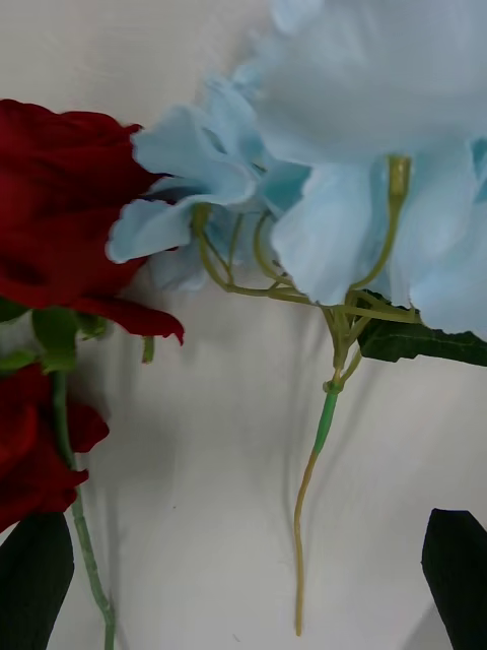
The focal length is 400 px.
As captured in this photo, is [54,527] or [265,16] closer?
[54,527]

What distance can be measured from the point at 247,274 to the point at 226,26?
84mm

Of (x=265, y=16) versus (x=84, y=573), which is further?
(x=84, y=573)

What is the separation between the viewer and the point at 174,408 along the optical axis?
0.601 ft

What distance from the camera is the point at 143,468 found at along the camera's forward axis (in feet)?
0.65

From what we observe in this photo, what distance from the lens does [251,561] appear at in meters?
0.21

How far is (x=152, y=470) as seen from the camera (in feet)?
0.65

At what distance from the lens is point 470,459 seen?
0.17 m

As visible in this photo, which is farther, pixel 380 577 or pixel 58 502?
pixel 380 577

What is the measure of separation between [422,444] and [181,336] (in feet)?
0.38

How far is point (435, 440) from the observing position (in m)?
0.17

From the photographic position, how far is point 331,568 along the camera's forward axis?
20.4 cm

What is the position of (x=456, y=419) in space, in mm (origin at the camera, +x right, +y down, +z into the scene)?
(92, 39, 167)

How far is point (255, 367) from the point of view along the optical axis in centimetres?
17.1

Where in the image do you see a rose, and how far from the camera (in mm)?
(61, 224), 108 mm

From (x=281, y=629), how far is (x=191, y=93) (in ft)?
0.89

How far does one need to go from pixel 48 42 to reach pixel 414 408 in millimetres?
198

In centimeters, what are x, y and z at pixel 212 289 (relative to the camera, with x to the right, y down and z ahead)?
(-1.0, -1.5, 16.2)
